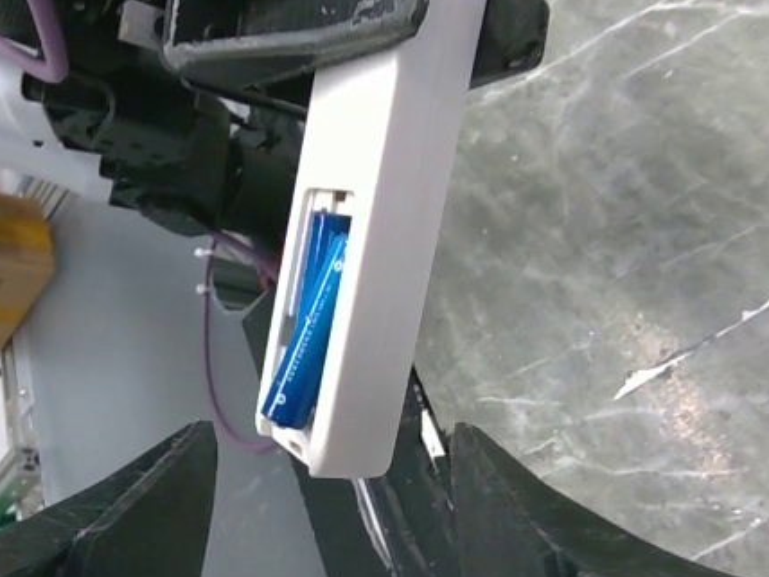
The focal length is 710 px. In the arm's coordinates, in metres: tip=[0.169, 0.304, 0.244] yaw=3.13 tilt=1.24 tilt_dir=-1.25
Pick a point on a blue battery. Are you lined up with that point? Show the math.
Blue battery: at (293, 392)
Going straight down, the gripper lands at: (338, 440)
Offset right in the image ≈ -0.010 m
Offset up in the image ≈ 0.011 m
Image right, in the arm's axes = (cos(yaw), sin(yaw)) = (cos(3.13), sin(3.13)) = (-1.000, 0.012)
Image up, in the arm's axes = (-sin(yaw), cos(yaw)) = (-0.012, -1.000)
Move = offset right × image right + offset up × image up = -0.010 × (-1.000, 0.012) + 0.011 × (-0.012, -1.000) = (0.010, -0.011) m
New position = tip + move = (0.169, 0.304) + (0.010, -0.011) = (0.179, 0.293) m
Length of the move = √(0.010² + (-0.011)²) = 0.015 m
Lined up (within 0.02 m)? 0.015 < 0.02, so yes
